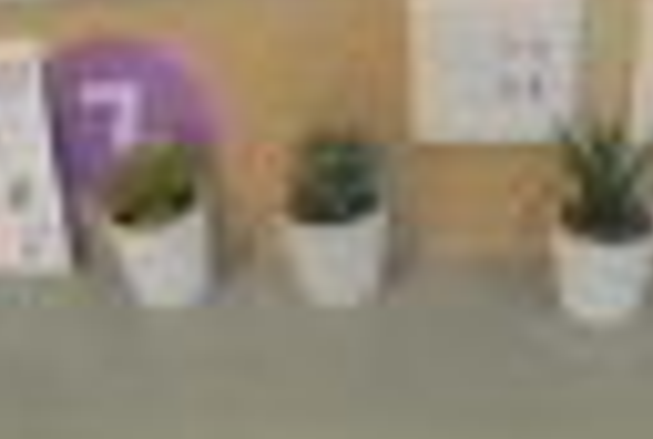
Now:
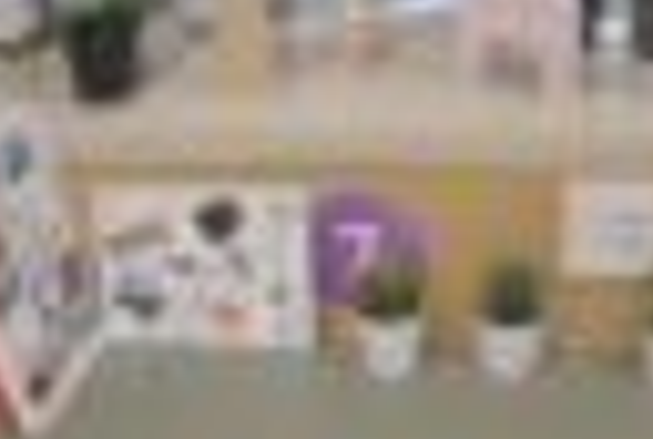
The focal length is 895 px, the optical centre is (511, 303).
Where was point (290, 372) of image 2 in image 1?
[44, 305]
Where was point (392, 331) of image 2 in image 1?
[157, 239]
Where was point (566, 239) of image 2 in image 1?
[416, 85]
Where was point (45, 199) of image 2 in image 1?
out of view
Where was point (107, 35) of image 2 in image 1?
out of view
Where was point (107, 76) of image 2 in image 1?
out of view
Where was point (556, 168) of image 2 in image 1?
out of view
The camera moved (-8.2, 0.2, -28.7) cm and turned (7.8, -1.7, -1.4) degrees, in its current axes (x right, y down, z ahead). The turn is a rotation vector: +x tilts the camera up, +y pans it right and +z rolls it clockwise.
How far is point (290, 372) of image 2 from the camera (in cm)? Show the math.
In image 1: (44, 305)
Lens distortion: too large to triangulate
Depth by eye ≈ 78.7 cm
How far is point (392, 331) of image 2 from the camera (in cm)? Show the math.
In image 1: (157, 239)
Lens distortion: too large to triangulate
Depth by eye ≈ 76.2 cm
